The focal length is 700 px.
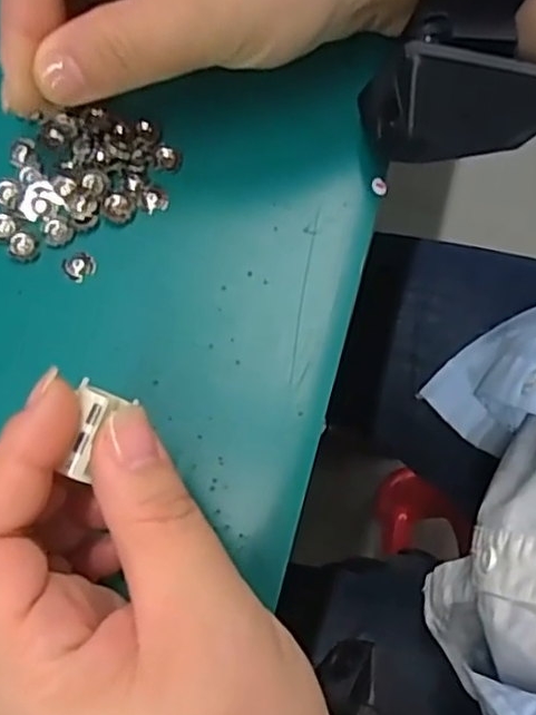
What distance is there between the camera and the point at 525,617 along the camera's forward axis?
0.25 metres

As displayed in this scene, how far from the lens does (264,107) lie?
0.843ft

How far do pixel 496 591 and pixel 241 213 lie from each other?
0.583 feet

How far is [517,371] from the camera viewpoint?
28.8cm

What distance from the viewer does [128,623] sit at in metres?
0.15

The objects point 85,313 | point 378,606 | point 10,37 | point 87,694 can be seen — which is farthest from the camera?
point 378,606

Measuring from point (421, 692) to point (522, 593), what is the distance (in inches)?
6.62

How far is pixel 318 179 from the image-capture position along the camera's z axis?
253 millimetres

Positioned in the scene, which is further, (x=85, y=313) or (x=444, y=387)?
(x=444, y=387)

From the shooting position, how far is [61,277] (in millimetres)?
245

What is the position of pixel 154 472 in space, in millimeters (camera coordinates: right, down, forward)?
(-27, 27, 166)

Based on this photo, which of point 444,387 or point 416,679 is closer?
point 416,679

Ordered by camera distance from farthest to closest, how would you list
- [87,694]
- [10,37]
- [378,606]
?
[378,606]
[10,37]
[87,694]

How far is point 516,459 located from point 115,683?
0.706 ft

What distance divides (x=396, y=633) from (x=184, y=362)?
27.1 centimetres

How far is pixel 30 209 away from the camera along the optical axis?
250mm

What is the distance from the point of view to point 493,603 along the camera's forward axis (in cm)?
27.2

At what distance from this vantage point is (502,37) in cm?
23.5

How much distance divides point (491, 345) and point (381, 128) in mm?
248

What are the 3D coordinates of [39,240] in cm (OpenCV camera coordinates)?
(-7.6, -3.8, 24.8)

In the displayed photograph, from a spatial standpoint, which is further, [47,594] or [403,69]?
[403,69]

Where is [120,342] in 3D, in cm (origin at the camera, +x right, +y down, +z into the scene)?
(-4.8, -0.4, 23.9)

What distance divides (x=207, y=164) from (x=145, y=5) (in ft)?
0.19
